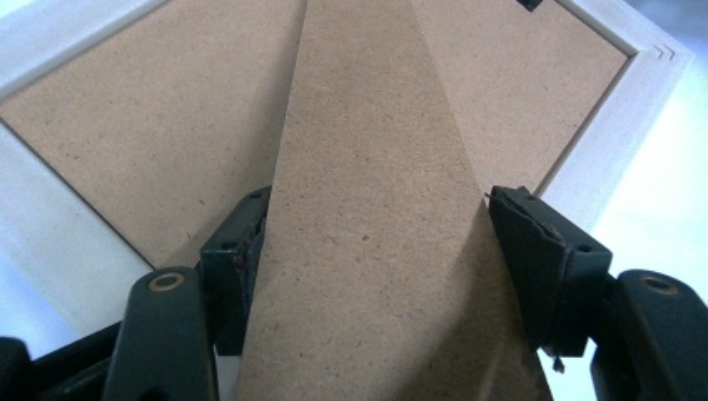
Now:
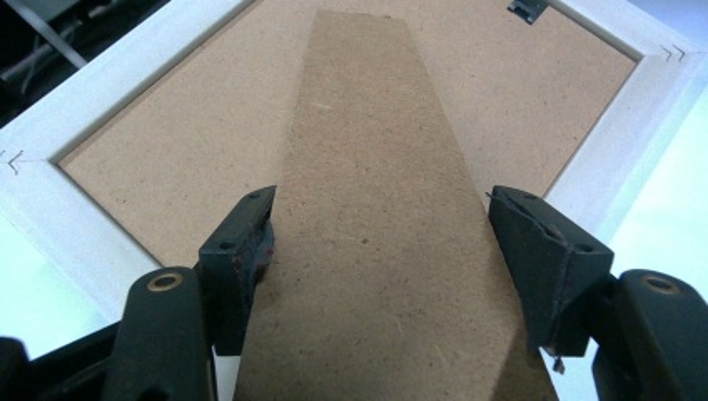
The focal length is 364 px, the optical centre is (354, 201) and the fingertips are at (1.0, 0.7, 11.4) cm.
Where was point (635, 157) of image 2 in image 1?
[635, 147]
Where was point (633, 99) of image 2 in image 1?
[630, 92]
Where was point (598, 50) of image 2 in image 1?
[595, 43]
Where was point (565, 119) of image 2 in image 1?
[565, 106]
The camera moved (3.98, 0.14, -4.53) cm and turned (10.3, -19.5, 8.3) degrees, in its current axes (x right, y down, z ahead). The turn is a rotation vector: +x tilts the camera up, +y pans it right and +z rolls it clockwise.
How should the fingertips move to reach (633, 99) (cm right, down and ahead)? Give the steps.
In image 1: (630, 92)
Lens distortion: small
With the camera's turn undone = (630, 92) rotated by (-10.3, 19.5, -8.3) degrees = (851, 69)
Shift in x = 851 - 633 = 218 px
Pixels from centre = 851 - 354 = 497 px
Depth = (focal length * move right - pixels from centre * move ahead) / shift = (364 * 3.98 - 497 * (-4.53)) / 218 = (1448.72 - (-2251.41)) / 218 = 3700.13 / 218 = 17.0 cm
Right of the camera ~ 13.2 cm
Down from the camera ~ -4.8 cm
Offset = (right, down, depth) - fingertips = (13.2, -4.8, 17.0) - (1.0, 0.7, 11.4) = (12.2, -5.5, 5.6) cm
Between the fingers? no
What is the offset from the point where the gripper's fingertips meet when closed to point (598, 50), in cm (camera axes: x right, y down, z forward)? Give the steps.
In image 1: (595, 43)
Lens distortion: small
With the camera's turn undone = (595, 43) rotated by (-10.3, 19.5, -8.3) degrees = (768, 26)
Shift in x = 768 - 598 = 170 px
Pixels from centre = 768 - 354 = 414 px
Depth = (focal length * move right - pixels from centre * move ahead) / shift = (364 * 3.98 - 414 * (-4.53)) / 170 = (1448.72 - (-1875.42)) / 170 = 3324.14 / 170 = 19.6 cm
Right of the camera ~ 13.3 cm
Down from the camera ~ -8.2 cm
Offset = (right, down, depth) - fingertips = (13.3, -8.2, 19.6) - (1.0, 0.7, 11.4) = (12.3, -8.9, 8.2) cm
Between the fingers? no
